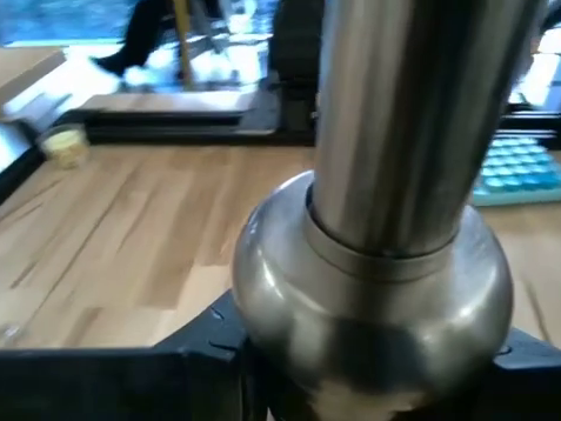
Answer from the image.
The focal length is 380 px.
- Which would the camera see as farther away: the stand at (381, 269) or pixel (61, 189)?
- Pixel (61, 189).
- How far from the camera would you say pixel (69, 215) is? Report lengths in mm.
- 475 mm.
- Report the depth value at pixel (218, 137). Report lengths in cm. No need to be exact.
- 57 cm.
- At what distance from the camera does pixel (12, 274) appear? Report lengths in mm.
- 406 mm.
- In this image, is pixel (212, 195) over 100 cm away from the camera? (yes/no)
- No.
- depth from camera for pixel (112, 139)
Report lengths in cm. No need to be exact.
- 59 cm.
